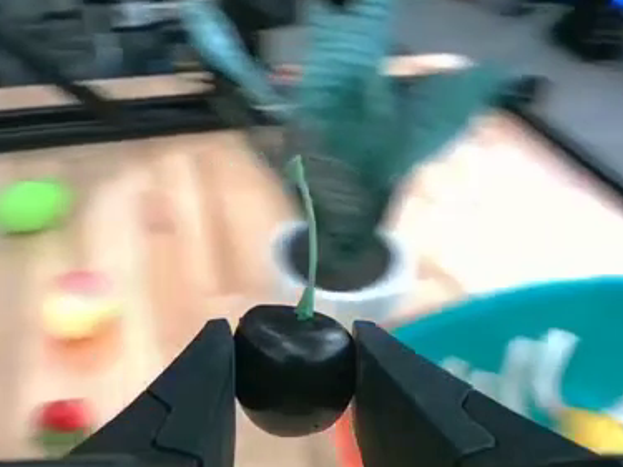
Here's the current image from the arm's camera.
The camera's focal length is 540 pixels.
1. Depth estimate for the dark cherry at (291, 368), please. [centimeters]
It's 10 cm away.
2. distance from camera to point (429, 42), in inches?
About 123 in from the camera.
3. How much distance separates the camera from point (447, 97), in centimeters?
I'd say 31 cm.
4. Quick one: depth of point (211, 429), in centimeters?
It's about 7 cm away.
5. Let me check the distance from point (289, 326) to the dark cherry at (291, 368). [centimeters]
It comes to 1 cm.
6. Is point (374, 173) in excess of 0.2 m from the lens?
yep
